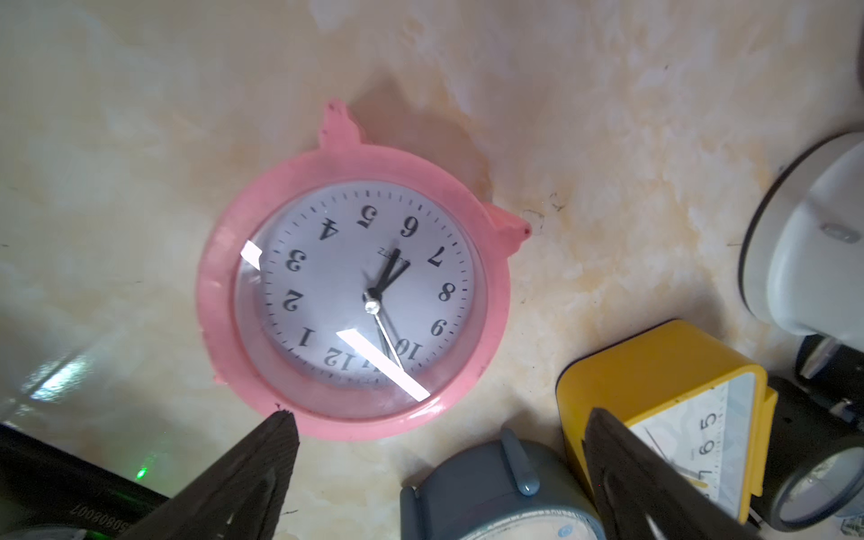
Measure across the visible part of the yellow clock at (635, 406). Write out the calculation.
Real size: about 12.3 cm
Edges: (556, 391), (769, 432)
Size in the image = sqrt((769 - 556)^2 + (432 - 391)^2) = 217 px
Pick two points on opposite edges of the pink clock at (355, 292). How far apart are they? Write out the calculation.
Real size: about 10.1 cm
Edges: (227, 209), (481, 374)
Size in the image = sqrt((481 - 227)^2 + (374 - 209)^2) = 303 px
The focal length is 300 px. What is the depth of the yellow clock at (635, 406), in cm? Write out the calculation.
Depth = focal length * real size / size in the image = 300 * 12.3 / 217 = 17.0 cm
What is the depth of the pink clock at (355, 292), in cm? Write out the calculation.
Depth = focal length * real size / size in the image = 300 * 10.1 / 303 = 10.0 cm
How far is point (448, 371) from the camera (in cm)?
12.0
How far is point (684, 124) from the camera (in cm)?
14.8
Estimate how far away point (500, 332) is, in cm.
11.6
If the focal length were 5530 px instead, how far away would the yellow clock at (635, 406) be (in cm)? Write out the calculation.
Depth = focal length * real size / size in the image = 5530 * 12.3 / 217 = 313.5 cm
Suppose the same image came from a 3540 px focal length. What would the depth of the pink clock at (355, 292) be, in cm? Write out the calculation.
Depth = focal length * real size / size in the image = 3540 * 10.1 / 303 = 118.0 cm
